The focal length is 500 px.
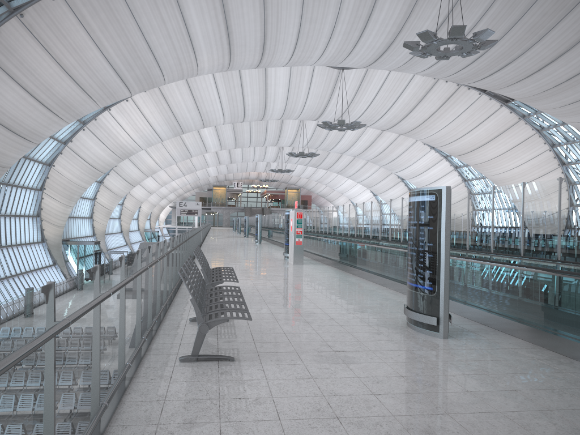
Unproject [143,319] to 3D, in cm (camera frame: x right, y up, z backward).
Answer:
(-171, -119, -586)

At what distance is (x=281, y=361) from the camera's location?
500cm

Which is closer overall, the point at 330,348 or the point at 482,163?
the point at 330,348

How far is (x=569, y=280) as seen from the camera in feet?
18.3

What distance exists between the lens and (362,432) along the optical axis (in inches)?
132

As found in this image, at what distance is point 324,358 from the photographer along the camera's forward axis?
202 inches

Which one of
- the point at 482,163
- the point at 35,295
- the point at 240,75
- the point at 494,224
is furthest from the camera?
the point at 482,163

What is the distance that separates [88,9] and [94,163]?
76.4ft

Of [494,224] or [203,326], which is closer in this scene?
[203,326]

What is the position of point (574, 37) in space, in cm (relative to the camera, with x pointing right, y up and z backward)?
(1574, 1000, -2783)

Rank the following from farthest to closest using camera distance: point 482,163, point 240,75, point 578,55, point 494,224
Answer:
point 482,163, point 240,75, point 578,55, point 494,224

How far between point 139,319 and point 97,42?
74.8 feet

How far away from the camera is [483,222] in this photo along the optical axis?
1025 cm

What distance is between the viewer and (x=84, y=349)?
3167mm

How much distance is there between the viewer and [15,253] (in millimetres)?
37771

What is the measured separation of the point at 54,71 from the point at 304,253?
15456 millimetres

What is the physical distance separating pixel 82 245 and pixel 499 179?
42.9m

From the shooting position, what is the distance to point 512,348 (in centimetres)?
579

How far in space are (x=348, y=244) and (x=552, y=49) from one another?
22.0 meters

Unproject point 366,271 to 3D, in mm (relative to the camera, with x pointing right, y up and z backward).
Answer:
(1953, -1376, -12779)

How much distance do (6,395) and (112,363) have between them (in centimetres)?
219

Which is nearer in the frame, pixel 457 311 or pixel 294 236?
pixel 457 311

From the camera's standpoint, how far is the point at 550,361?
17.2ft
